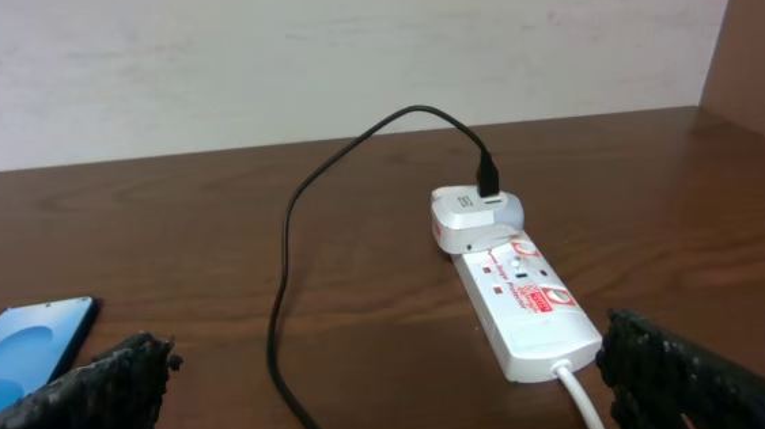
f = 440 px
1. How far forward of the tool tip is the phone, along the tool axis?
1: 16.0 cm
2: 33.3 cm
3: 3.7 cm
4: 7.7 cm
1: 16.0 cm
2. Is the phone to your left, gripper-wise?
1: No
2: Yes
2: Yes
